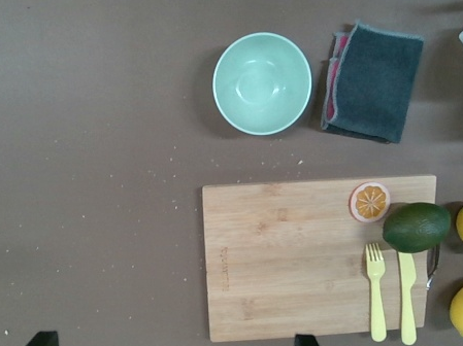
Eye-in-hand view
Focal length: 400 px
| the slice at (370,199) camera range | 55.4 cm |
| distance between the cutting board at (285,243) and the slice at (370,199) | 13.4 cm |
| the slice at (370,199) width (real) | 5.6 cm |
